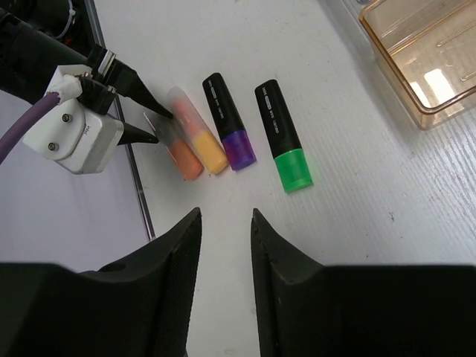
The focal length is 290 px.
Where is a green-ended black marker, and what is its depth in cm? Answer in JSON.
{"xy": [284, 142], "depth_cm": 25.4}
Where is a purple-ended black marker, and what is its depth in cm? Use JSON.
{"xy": [231, 123], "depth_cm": 28.4}
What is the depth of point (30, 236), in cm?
50.4
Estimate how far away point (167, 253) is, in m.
0.088
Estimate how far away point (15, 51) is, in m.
0.210
